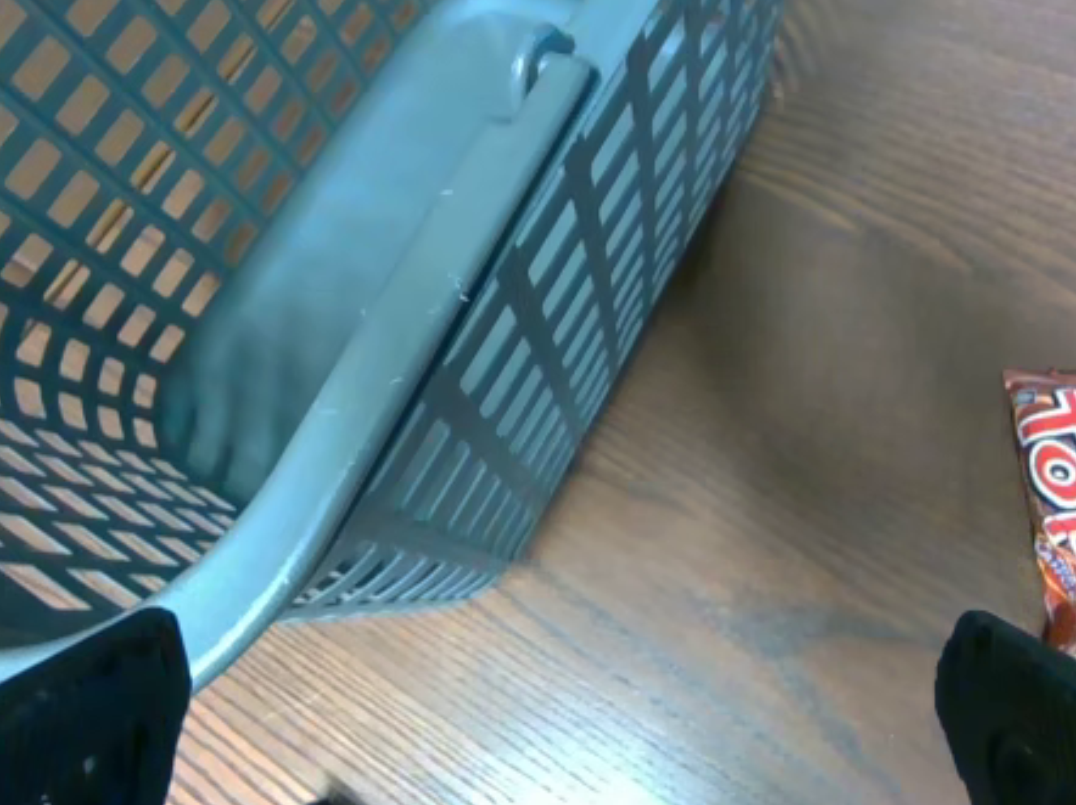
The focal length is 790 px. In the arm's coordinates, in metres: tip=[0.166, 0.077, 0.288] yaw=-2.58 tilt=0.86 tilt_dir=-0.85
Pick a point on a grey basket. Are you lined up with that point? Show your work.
Grey basket: pixel (383, 400)
Going straight down, the gripper lands at: (668, 691)
Error right in the image ≈ -0.036 m
Error up in the image ≈ 0.045 m
Image right, in the arm's axes = (cos(yaw), sin(yaw)) = (cos(-2.58), sin(-2.58)) = (-0.846, -0.533)
Image up, in the arm's axes = (-sin(yaw), cos(yaw)) = (0.533, -0.846)
Move = error right × image right + error up × image up = -0.036 × (-0.846, -0.533) + 0.045 × (0.533, -0.846) = (0.054, -0.019) m
New position = tip + move = (0.166, 0.077) + (0.054, -0.019) = (0.220, 0.058) m
Distance to move = √(0.054² + (-0.019)²) = 0.057 m
Lined up (within 0.02 m)? 0.057 ≥ 0.02, so no
